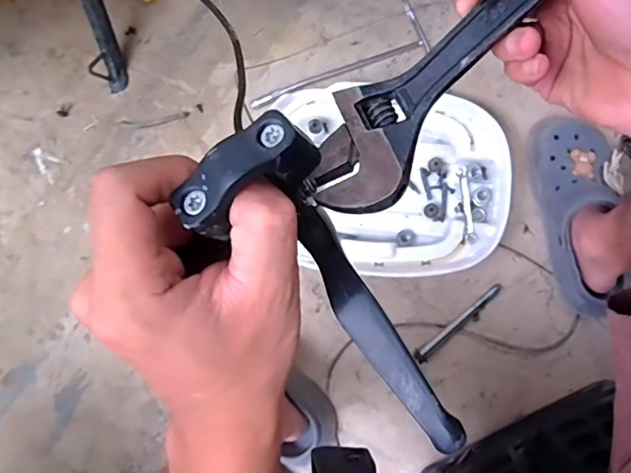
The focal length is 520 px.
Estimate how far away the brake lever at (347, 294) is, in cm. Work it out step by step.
Endpoints: (195, 170), (465, 440)
True size: about 14.5 cm
Size in pixels = sqrt((465 - 195)^2 + (440 - 170)^2) = 382 px
Distance = focal length * true size / size in pixels = 520 * 14.5 / 382 = 19.7 cm
